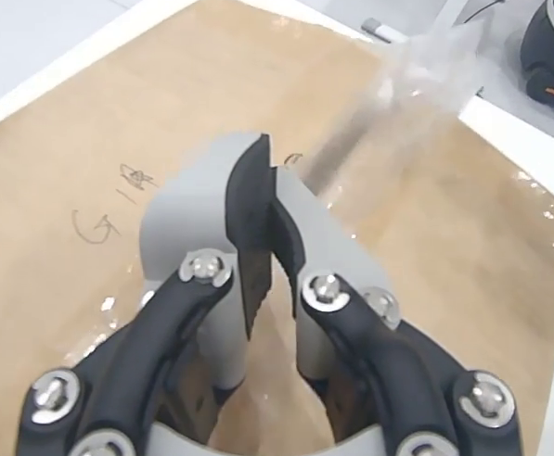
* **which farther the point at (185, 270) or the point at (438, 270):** the point at (438, 270)
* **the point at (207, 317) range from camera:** 0.09 m
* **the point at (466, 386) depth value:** 0.08 m
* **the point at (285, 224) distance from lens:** 0.11 m
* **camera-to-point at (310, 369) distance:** 0.10 m
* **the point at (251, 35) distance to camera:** 0.22 m
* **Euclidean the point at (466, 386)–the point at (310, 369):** 0.03 m
